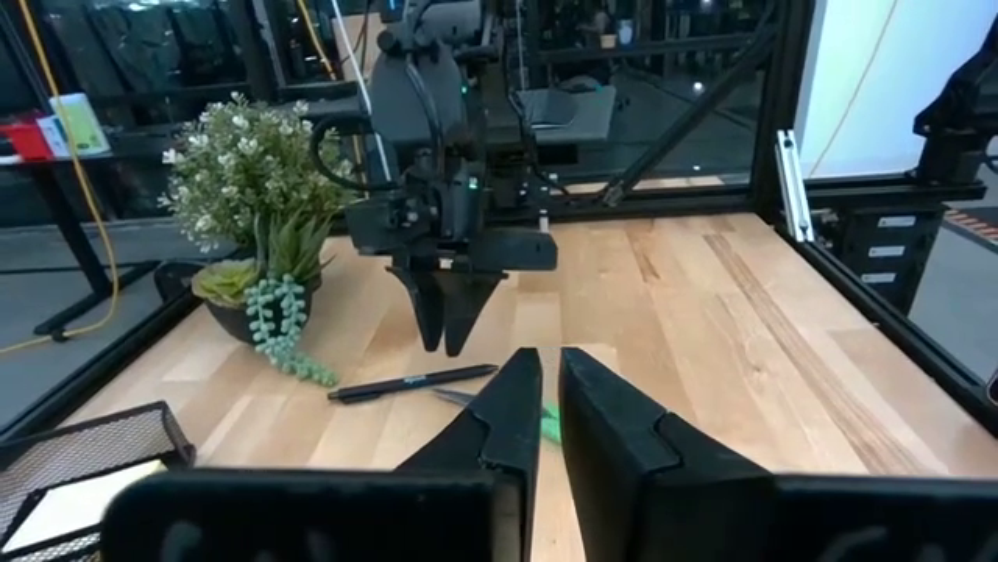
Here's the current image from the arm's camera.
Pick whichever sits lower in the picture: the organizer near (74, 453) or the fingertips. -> In the picture, the organizer near (74, 453) appears lower than the fingertips.
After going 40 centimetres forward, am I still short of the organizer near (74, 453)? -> No.
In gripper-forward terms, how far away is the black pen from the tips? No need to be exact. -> Around 27 centimetres to go.
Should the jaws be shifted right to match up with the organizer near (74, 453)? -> No.
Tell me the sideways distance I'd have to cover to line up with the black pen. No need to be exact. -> Maybe 13 centimetres left.
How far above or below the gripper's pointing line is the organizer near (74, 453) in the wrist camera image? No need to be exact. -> Go 17 centimetres down.
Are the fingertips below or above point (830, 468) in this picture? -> The fingertips appear above point (830, 468) in the picture.
